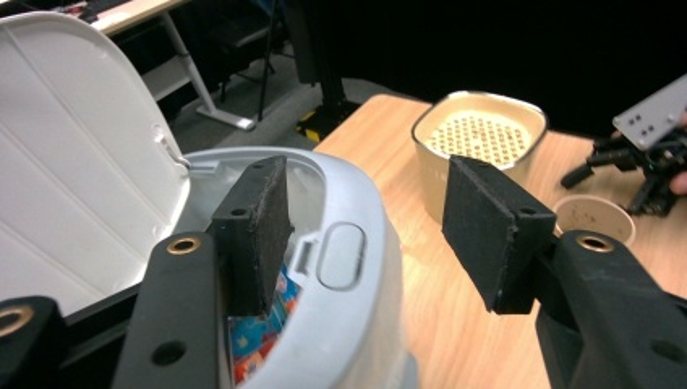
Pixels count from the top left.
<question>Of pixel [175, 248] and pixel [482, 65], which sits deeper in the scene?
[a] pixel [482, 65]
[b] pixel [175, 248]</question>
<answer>a</answer>
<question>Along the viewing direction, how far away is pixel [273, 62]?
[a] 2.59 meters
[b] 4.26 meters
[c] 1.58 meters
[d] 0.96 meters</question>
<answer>a</answer>
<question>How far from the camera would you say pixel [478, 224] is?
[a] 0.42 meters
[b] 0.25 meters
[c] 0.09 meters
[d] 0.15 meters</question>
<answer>c</answer>
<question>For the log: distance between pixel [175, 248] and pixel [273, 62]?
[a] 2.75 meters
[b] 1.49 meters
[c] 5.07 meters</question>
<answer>a</answer>
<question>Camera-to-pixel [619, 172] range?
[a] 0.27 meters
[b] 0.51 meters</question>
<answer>b</answer>
